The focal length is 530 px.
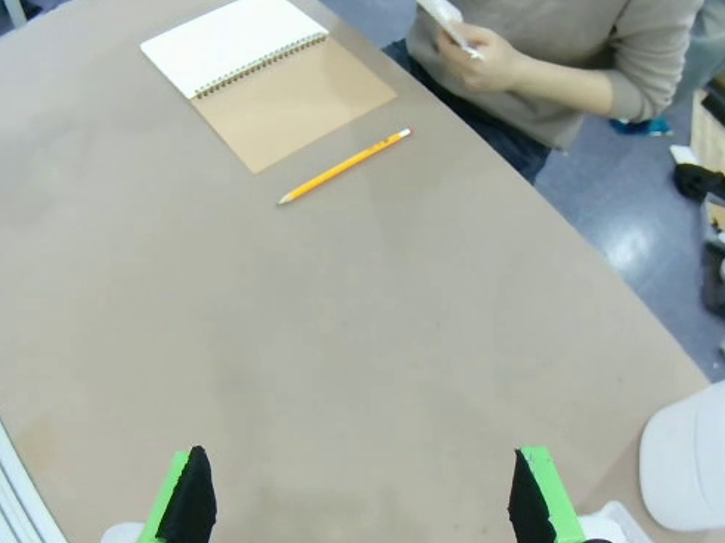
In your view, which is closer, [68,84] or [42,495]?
[42,495]

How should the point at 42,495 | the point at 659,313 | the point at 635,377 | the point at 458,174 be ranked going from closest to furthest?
the point at 42,495
the point at 635,377
the point at 458,174
the point at 659,313

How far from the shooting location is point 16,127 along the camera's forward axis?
22.07 inches

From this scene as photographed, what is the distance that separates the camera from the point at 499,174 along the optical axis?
0.598 m

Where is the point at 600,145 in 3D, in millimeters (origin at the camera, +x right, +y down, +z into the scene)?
(916, -502, 1916)

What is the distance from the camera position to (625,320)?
53.1 centimetres

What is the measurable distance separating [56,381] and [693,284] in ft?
6.341

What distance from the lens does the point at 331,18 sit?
2.276ft

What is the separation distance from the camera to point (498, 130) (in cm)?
82.5

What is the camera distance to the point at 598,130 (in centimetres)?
195.5

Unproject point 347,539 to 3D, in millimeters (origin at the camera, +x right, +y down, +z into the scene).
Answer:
(-13, 219, 404)

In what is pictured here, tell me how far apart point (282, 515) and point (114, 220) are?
0.335 meters

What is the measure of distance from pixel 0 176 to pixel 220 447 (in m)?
0.416

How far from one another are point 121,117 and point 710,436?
2.255 feet

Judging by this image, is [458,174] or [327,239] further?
[458,174]

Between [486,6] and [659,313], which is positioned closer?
[486,6]

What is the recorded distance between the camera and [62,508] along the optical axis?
38.3cm

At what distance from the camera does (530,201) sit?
58.7 centimetres

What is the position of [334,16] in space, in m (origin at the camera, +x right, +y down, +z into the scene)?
(-0.040, -0.356, 0.695)

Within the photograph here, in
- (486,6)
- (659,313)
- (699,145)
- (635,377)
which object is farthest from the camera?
(699,145)

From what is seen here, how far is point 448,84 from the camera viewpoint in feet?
2.630

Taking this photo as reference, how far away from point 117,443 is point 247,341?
0.149m

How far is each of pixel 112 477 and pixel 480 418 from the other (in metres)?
0.330
